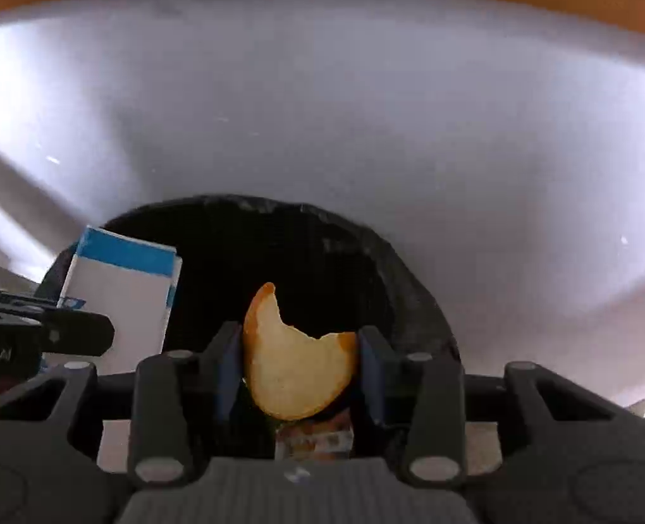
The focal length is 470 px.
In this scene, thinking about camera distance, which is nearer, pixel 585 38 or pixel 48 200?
pixel 585 38

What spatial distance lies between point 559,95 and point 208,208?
0.748ft

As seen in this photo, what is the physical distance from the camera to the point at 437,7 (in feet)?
0.53

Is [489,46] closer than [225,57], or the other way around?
[489,46]

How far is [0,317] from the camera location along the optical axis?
4.59 inches

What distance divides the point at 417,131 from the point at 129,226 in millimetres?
204

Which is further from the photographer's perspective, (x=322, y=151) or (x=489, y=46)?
(x=322, y=151)

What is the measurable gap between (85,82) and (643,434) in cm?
30.8

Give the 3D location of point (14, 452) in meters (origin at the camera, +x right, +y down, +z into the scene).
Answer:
(-0.043, 0.028, 0.053)

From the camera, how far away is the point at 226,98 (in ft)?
0.78

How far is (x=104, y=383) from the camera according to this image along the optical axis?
0.08 metres

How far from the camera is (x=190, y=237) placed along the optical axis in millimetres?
325

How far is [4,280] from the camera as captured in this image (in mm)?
732

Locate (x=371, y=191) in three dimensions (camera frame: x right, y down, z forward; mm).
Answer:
(28, -41, 270)

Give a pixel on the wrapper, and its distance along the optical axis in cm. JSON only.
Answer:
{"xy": [121, 298], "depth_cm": 19.7}

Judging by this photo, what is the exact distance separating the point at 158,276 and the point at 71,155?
193 mm

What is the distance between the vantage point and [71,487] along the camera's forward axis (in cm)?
5.0

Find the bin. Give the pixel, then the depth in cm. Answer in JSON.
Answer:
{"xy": [386, 260], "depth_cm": 28.7}

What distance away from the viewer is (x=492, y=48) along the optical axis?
0.17 metres
